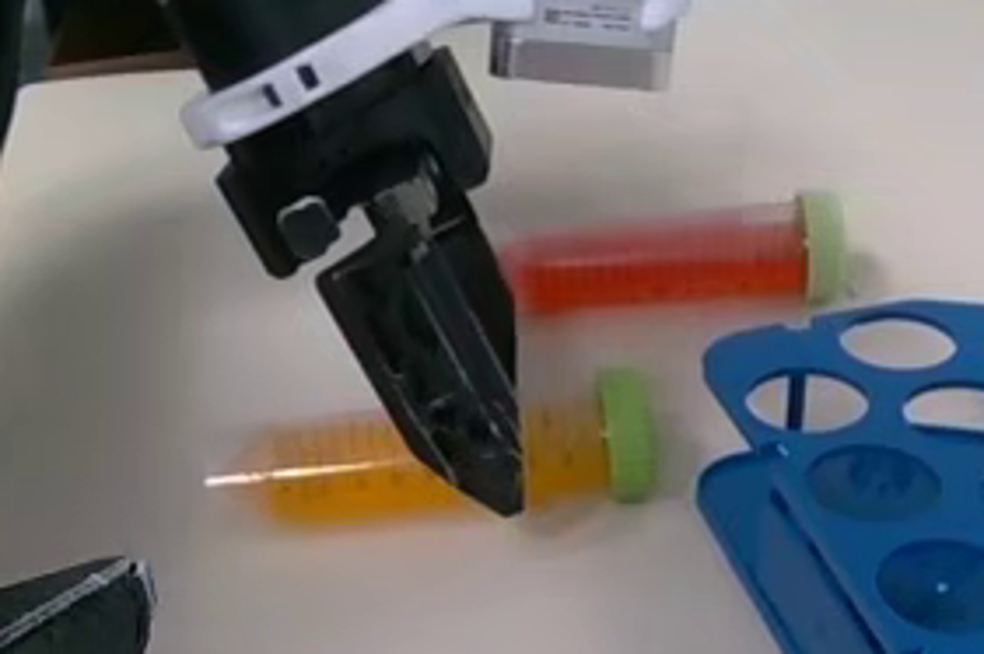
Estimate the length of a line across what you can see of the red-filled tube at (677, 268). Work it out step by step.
True size ≈ 2.6 cm
Opposite edges: (671, 221), (683, 304)
Size in the image = √((683 - 671)² + (304 - 221)²) = 84 px
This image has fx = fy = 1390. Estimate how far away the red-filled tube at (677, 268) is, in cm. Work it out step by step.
Distance = focal length · true size / size in the image = 1390 · 2.6 / 84 = 43.0 cm
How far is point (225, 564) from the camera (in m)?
0.353
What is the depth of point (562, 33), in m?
0.299
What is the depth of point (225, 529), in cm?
36.6
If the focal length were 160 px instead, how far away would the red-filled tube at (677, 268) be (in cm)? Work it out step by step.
Distance = focal length · true size / size in the image = 160 · 2.6 / 84 = 5.0 cm
